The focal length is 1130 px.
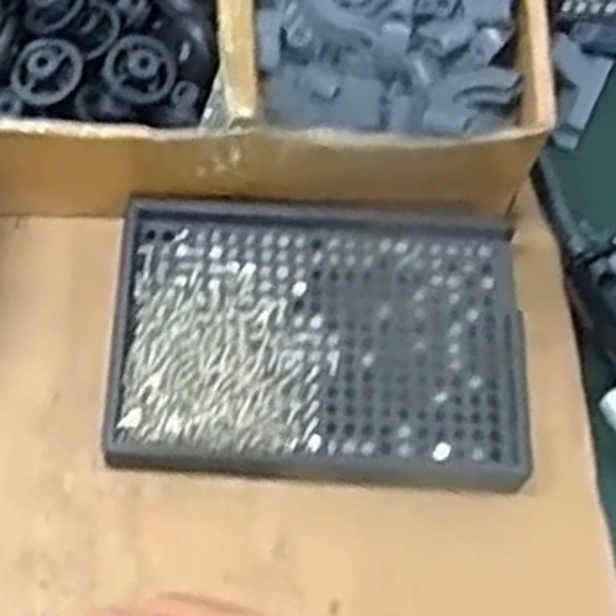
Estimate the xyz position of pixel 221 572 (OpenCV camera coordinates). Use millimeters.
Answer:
(-29, 84, 375)

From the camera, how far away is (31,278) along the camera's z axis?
0.395m

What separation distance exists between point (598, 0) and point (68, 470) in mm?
273

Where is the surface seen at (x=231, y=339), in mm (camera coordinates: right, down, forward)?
(-26, 10, 380)

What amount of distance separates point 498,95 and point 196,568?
0.592 feet

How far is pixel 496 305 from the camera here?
0.393 meters

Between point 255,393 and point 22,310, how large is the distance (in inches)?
3.47

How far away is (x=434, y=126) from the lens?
13.93 inches

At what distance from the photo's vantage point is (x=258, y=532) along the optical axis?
0.383 meters

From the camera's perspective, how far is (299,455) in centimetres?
37.2

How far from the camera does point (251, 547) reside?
381 millimetres

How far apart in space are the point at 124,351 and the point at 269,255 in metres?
0.061

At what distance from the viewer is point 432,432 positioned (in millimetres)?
377

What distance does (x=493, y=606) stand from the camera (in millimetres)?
379

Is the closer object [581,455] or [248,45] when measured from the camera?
[248,45]

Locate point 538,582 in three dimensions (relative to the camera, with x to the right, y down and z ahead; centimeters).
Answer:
(7.2, 8.6, 38.0)

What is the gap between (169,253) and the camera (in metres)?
0.390

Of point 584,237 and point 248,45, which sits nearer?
point 248,45

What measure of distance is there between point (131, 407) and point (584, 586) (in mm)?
154

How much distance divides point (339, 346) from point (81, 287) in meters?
0.094
